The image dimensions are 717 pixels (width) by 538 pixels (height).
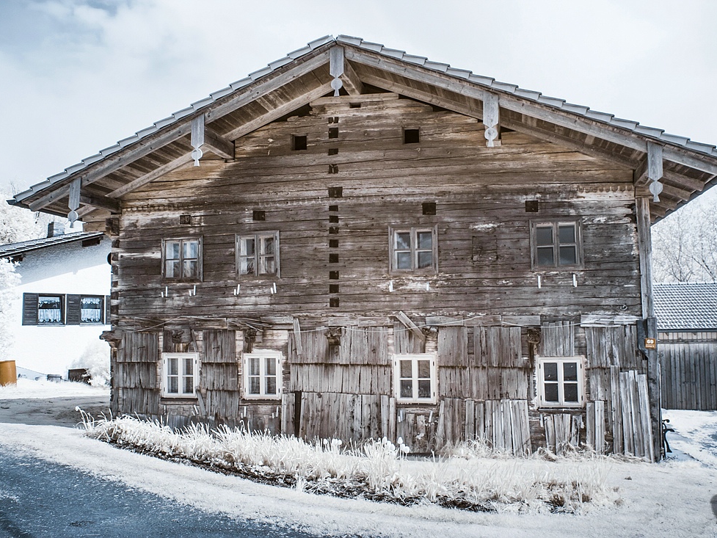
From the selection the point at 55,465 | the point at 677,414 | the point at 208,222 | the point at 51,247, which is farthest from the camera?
the point at 51,247

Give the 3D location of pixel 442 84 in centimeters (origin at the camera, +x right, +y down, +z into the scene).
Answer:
(168, -366, 1163)

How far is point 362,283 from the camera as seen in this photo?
1272 cm

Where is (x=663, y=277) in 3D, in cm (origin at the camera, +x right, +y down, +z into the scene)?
(2207, 63, 4187)

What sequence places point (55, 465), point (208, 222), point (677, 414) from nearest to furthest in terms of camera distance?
point (55, 465)
point (208, 222)
point (677, 414)

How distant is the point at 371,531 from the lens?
23.1ft

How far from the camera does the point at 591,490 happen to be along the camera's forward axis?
27.3 feet

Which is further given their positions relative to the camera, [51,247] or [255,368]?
[51,247]

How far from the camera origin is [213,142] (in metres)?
12.9

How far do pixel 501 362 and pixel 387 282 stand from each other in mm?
2886

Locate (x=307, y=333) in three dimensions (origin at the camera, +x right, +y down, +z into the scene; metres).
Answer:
(-1.13, 1.42, 12.96)

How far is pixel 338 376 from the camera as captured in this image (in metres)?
12.7

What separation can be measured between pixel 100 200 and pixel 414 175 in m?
7.30

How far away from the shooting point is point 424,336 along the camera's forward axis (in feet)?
40.4

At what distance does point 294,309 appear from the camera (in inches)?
513

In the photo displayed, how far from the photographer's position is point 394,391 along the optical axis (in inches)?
488

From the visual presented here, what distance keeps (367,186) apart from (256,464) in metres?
6.21

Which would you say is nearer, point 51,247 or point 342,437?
point 342,437

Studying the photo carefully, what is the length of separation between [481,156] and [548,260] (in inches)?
102

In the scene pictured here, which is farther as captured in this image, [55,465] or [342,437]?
[342,437]

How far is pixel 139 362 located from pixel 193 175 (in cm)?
461

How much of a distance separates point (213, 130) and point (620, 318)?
31.0 feet

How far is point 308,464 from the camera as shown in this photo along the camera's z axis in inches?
369
